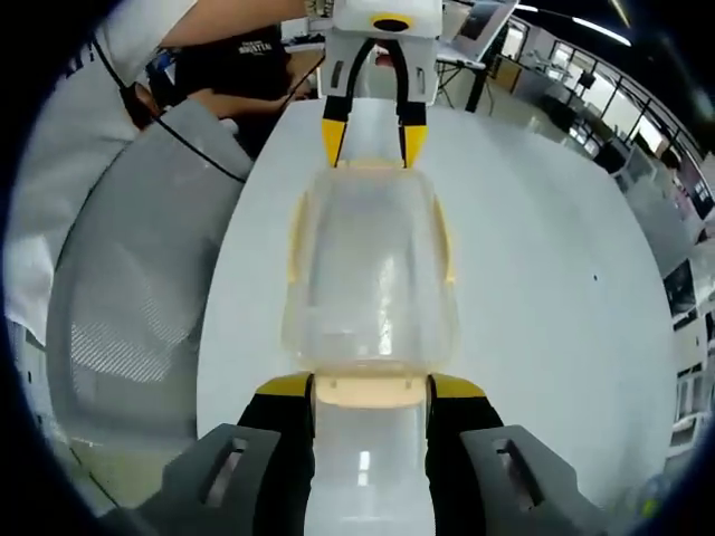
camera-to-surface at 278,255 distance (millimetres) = 259
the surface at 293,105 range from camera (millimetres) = 451
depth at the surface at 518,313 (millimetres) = 238
